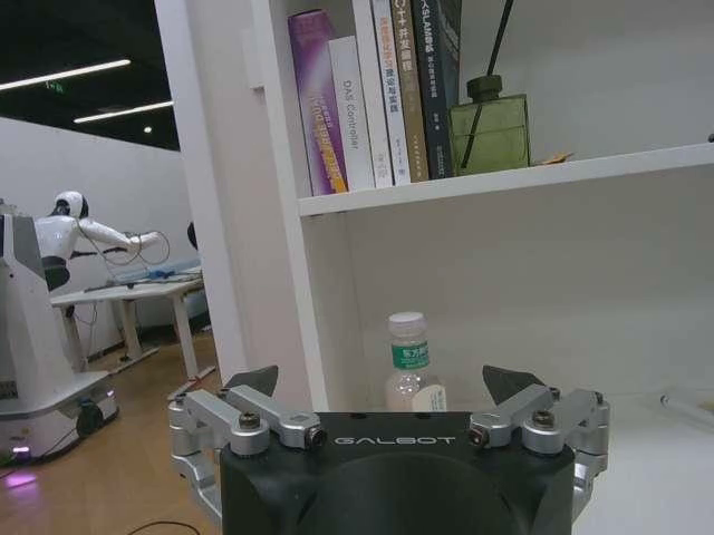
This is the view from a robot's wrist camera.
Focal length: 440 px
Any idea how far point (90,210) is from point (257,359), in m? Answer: 4.209 m.
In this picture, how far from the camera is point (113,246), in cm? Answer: 268.5 cm.
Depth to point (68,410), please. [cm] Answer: 235.2 cm.
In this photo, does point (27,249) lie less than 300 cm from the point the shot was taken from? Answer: Yep.
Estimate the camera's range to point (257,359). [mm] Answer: 774 mm.
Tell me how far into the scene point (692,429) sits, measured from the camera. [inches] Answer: 21.7 in.
